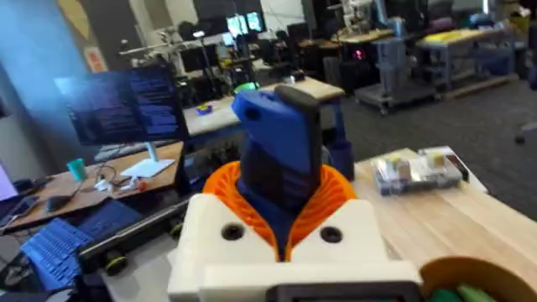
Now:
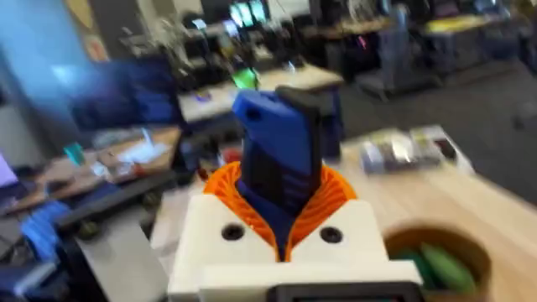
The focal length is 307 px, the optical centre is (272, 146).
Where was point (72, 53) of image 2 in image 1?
[72, 64]
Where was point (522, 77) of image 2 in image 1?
[518, 90]
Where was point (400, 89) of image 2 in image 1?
[399, 102]
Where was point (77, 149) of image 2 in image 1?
[79, 164]
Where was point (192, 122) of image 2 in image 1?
[194, 134]
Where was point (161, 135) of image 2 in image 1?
[164, 149]
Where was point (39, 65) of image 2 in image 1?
[38, 77]
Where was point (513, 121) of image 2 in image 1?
[514, 136]
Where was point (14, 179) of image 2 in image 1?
[14, 192]
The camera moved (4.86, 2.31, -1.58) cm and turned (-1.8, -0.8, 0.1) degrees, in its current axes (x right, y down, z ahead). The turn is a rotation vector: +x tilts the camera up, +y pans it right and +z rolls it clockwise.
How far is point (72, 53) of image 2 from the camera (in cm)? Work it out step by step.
Match in image 1: (72, 64)
Lens distortion: small
Corrected for the turn = (72, 64) rotated by (1.8, 0.8, -0.1) degrees = (76, 55)
Disparity in x = 76 - 72 = 4 px, too small to triangulate
Depth ≈ 259.7 cm
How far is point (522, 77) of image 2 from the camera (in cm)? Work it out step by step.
Match in image 1: (518, 90)
Lens distortion: small
Corrected for the turn = (518, 90) rotated by (1.8, 0.8, -0.1) degrees = (527, 79)
Disparity in x = 527 - 522 = 5 px, too small to triangulate
Depth ≈ 346.6 cm
